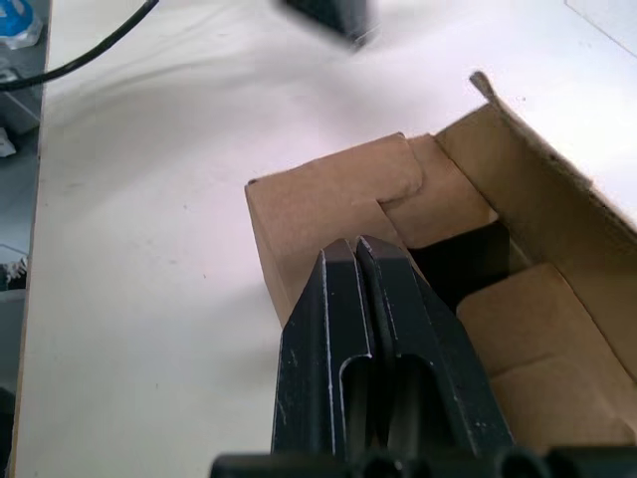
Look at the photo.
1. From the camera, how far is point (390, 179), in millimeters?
118 millimeters.
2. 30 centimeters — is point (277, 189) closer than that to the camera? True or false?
True.
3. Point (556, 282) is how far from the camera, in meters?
0.096 meters.
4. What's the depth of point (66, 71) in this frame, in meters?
0.229 meters.
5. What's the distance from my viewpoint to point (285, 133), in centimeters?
20.6 centimeters.
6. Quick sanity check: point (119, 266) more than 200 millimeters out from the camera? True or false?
False.
